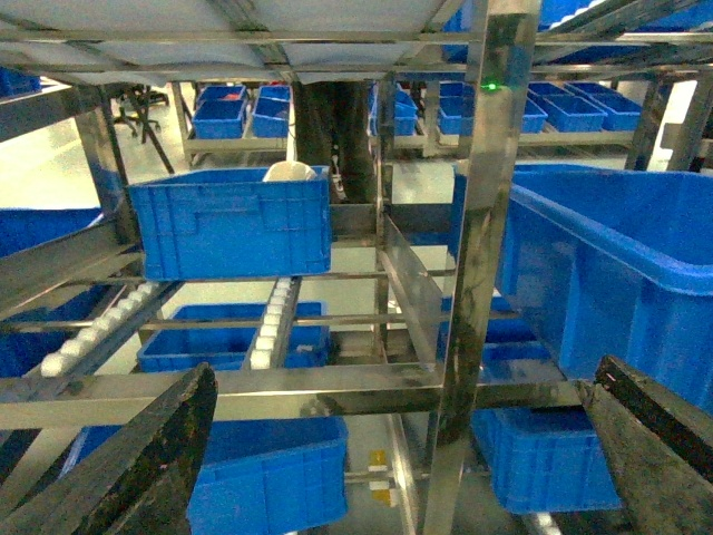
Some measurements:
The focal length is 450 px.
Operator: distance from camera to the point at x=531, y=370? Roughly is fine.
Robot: 50 centimetres
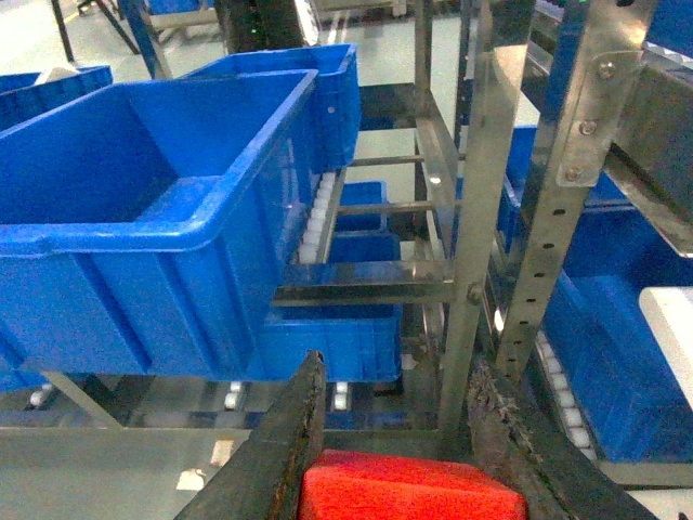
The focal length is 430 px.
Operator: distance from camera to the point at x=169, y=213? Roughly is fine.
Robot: 69 centimetres
